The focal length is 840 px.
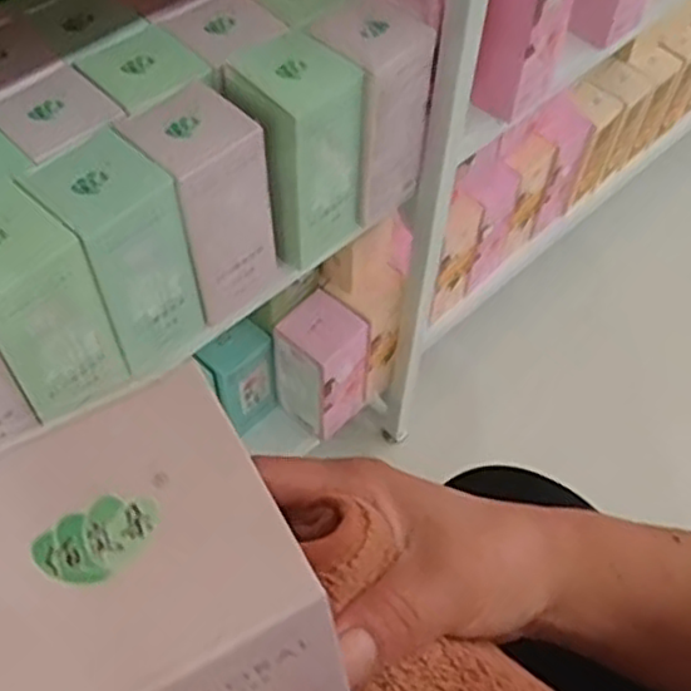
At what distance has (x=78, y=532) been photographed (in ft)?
0.525

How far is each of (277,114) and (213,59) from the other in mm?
61

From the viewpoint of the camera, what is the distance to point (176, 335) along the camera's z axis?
1.841 feet

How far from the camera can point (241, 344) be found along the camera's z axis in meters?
0.782

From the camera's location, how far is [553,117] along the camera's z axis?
91.2cm

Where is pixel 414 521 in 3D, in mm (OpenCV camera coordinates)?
(23, 58, 273)

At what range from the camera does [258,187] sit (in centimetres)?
53.1

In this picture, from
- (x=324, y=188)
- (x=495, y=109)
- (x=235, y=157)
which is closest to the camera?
(x=235, y=157)

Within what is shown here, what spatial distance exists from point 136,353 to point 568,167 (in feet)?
1.988

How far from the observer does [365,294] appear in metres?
0.804

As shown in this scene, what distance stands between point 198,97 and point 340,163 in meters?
0.105

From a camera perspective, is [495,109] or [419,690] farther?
[495,109]

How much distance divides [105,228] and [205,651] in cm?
35.0

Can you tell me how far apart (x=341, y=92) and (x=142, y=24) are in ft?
0.452

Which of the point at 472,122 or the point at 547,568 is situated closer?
the point at 547,568

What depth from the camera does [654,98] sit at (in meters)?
1.013

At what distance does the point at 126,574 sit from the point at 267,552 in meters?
0.027

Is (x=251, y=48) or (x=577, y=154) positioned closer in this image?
(x=251, y=48)

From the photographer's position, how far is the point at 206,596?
0.496 ft

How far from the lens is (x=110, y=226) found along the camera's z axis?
0.461 metres

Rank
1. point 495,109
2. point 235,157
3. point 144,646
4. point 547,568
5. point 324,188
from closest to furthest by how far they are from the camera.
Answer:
point 144,646, point 547,568, point 235,157, point 324,188, point 495,109

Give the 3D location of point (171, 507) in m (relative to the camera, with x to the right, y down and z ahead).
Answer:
(-0.034, 0.031, 0.162)

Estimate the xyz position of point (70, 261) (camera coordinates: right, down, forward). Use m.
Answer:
(-0.147, -0.045, 0.453)
